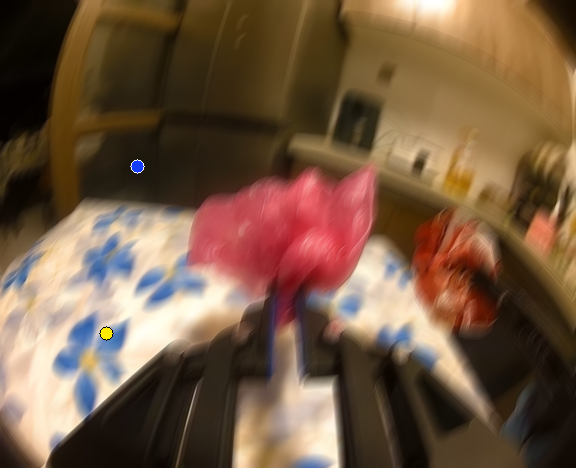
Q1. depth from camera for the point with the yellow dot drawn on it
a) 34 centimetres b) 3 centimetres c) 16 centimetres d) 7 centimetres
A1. c) 16 centimetres

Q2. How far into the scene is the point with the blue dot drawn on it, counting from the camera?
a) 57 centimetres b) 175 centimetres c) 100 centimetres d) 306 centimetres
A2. c) 100 centimetres

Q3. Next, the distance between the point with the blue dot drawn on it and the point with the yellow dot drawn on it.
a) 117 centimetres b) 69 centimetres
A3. a) 117 centimetres

